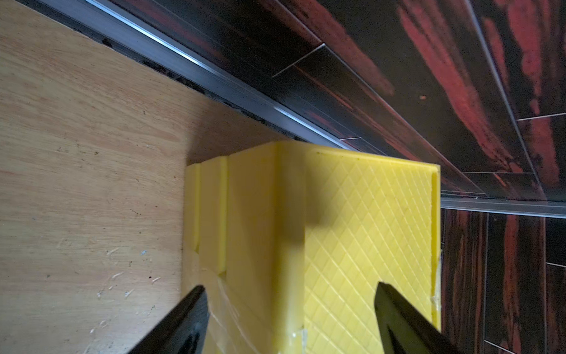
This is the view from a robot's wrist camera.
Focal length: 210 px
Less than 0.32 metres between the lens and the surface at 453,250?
No.
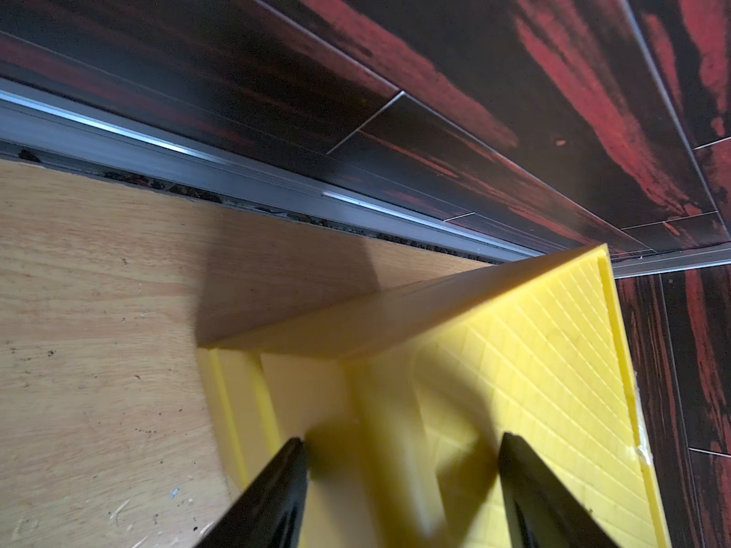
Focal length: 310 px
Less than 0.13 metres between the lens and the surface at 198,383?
No.
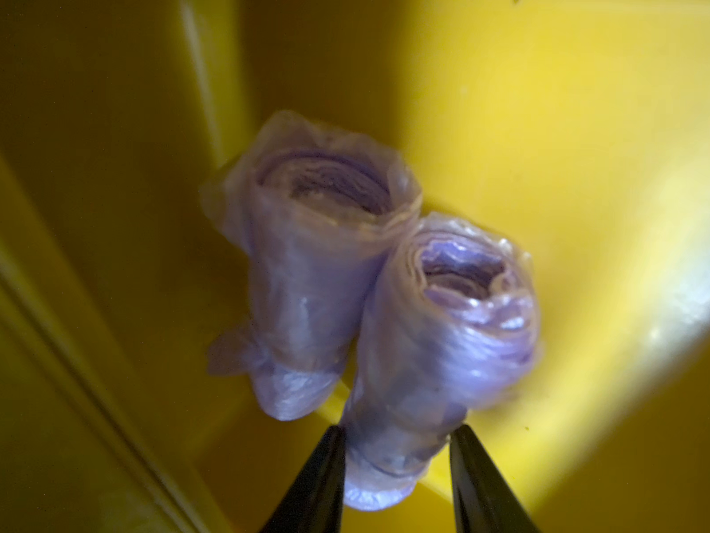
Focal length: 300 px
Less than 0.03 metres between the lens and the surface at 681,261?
No.
